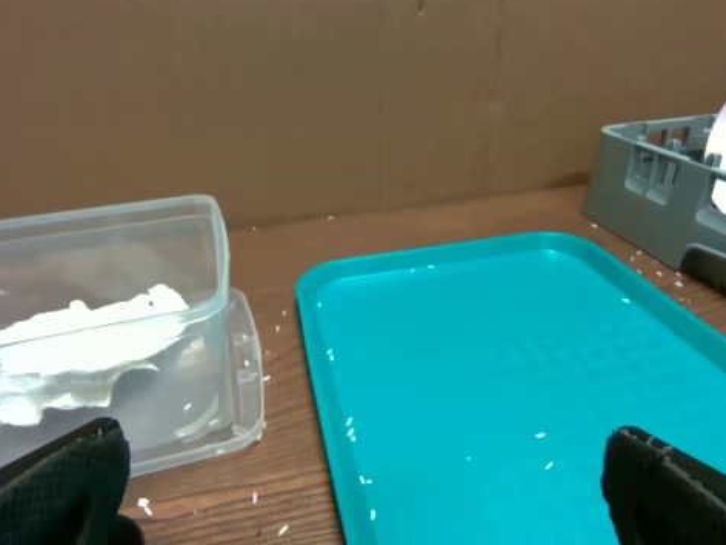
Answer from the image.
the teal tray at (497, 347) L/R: Right
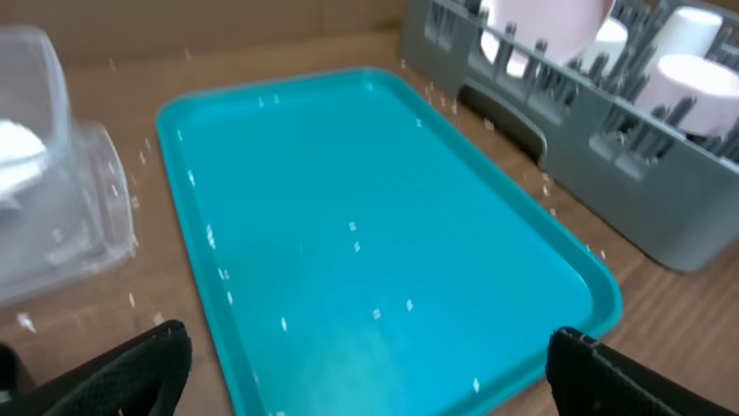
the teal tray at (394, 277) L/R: Right
